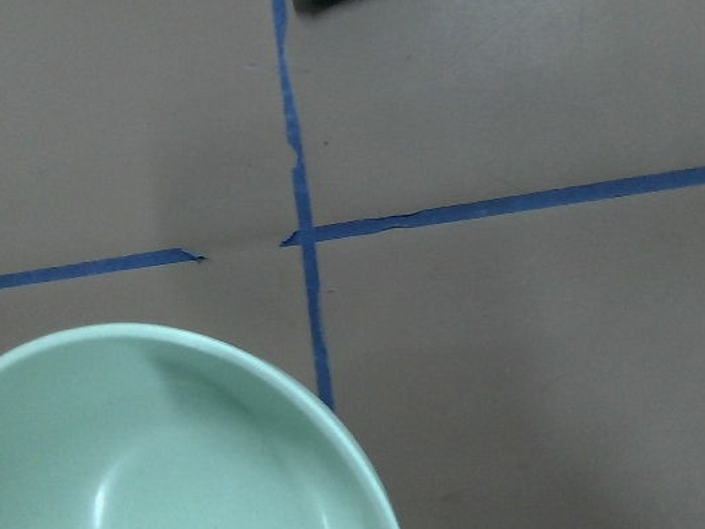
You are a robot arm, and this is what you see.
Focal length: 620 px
The nearer to the camera, of pixel (x=657, y=141) and pixel (x=151, y=398), is pixel (x=151, y=398).
Checking pixel (x=209, y=528) against pixel (x=267, y=105), the one with less depth is pixel (x=209, y=528).
Measured point to point, pixel (x=533, y=487) and pixel (x=643, y=172) are 195 mm apart.
Pixel (x=41, y=101) and pixel (x=533, y=487) differ in depth, and the closer of them is pixel (x=533, y=487).
The real-world distance between pixel (x=267, y=105) and pixel (x=151, y=398) is approximately 267 mm.
In camera coordinates, pixel (x=643, y=172) has a depth of 358 mm.
The segment joining pixel (x=41, y=101) and pixel (x=209, y=528) has a length of 377 mm.
